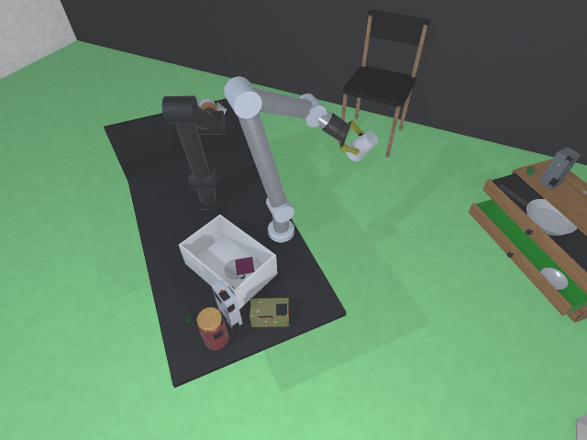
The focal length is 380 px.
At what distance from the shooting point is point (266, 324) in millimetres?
1271

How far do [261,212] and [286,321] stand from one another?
54.7 cm

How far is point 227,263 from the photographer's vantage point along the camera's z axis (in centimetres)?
145.2

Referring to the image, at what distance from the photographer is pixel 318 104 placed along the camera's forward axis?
4.228 feet

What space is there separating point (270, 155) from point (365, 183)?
1566mm

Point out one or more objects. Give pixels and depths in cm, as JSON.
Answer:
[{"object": "cup", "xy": [362, 145], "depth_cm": 135.7}, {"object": "tile", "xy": [244, 266], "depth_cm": 140.4}, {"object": "box", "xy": [227, 304], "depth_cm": 116.0}, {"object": "jar", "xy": [213, 328], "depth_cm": 112.7}]

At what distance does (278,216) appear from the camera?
1.417 meters

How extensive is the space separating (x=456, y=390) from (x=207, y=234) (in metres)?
1.335

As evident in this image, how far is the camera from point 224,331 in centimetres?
118.7

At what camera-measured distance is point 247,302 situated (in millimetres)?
1352

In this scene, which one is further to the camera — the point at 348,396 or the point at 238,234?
the point at 348,396

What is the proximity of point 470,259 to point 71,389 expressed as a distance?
86.37 inches

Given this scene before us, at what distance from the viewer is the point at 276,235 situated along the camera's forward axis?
151.3 cm

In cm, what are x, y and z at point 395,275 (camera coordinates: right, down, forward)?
(58.5, 31.7, 216.0)

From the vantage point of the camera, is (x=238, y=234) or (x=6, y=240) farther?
(x=6, y=240)

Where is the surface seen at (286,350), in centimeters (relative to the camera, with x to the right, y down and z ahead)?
(-3.4, 64.7, 187.0)

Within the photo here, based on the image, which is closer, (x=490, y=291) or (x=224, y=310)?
(x=224, y=310)

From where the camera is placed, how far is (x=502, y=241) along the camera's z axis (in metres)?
2.033
